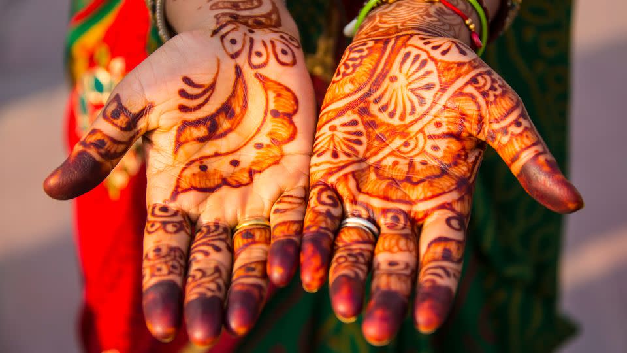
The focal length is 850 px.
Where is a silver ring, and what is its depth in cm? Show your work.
Position in the image: (360, 225)
Opposite edges: (342, 220), (378, 230)
Span in the image = √((378 − 342)² + (230 − 220)²) = 37 px
Real span ≈ 1.9 cm
Distance = focal length × real span / span in the image = 850 × 1.9 / 37 = 43.6 cm
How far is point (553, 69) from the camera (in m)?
0.587
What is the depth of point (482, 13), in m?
0.515
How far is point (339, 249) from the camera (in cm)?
42.2
